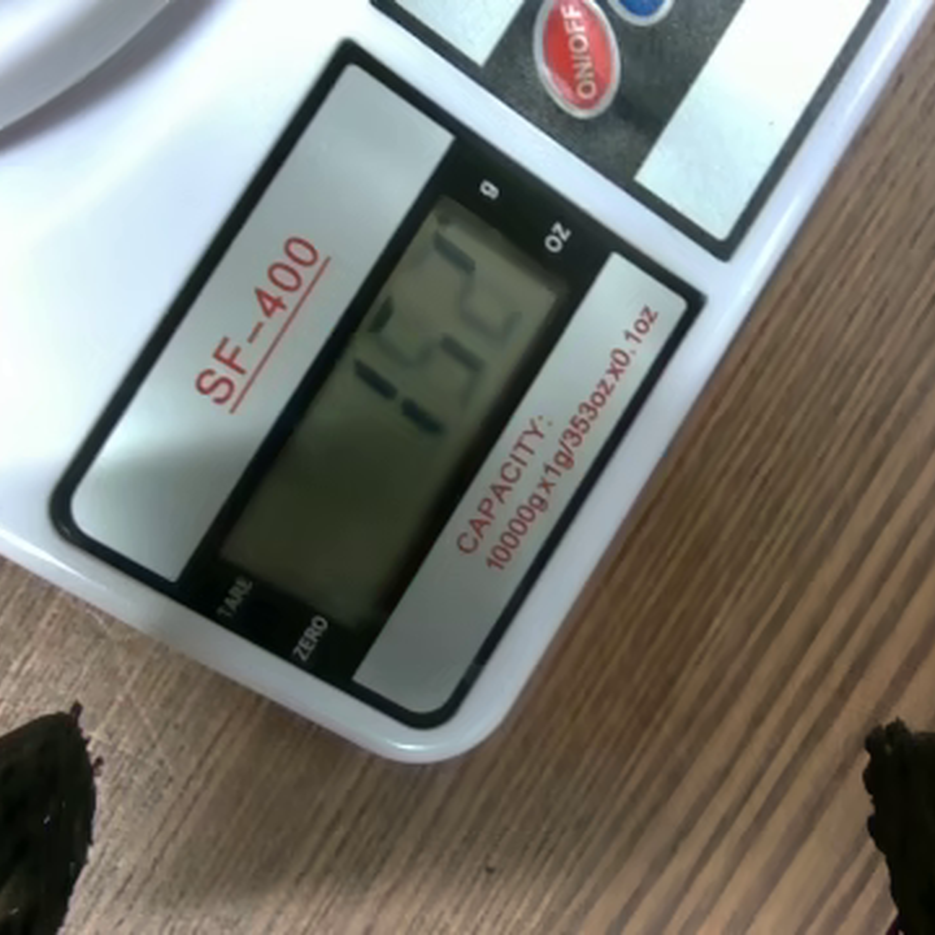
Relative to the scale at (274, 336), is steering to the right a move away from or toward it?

away from

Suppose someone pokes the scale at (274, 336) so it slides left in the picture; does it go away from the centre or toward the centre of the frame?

away from the centre

